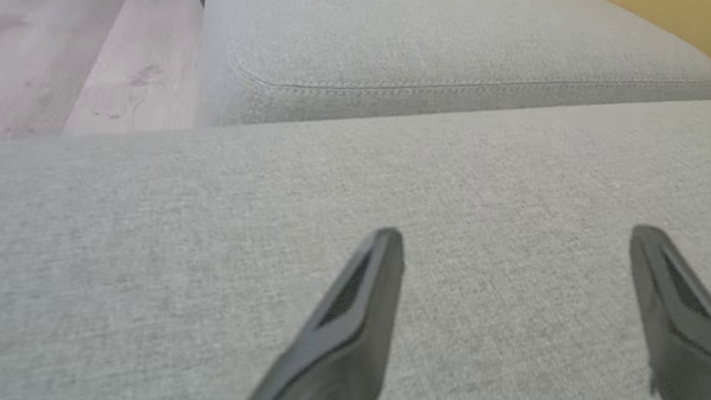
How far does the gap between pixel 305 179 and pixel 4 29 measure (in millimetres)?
1710

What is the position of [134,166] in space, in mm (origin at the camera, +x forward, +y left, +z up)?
(265, 87, 14)

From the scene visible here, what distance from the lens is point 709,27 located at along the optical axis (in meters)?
0.65

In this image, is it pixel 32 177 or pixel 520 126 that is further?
pixel 520 126

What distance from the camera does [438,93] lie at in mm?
494

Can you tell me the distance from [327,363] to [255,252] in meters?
0.12

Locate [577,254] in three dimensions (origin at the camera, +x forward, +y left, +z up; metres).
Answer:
(0.189, -0.075, -0.019)

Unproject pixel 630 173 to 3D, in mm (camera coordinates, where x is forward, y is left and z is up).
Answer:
(244, -123, 12)

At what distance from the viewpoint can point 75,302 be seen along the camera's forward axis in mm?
182

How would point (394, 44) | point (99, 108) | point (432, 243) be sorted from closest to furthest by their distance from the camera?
point (432, 243), point (394, 44), point (99, 108)

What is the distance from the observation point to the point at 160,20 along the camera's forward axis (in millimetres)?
1799

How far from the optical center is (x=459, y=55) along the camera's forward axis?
517 millimetres

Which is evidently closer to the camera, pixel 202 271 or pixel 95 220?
pixel 202 271

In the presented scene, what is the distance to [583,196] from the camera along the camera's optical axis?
223mm

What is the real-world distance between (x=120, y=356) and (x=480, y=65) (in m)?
0.42

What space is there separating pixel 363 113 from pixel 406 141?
0.667ft

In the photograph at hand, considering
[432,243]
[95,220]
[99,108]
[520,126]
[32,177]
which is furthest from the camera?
[99,108]

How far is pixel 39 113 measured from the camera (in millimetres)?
1226

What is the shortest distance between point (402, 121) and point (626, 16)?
51.4cm

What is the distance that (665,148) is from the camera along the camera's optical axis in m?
0.27

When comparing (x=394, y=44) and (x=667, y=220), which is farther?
(x=394, y=44)

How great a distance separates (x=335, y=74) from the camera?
490mm

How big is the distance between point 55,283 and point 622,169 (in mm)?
216
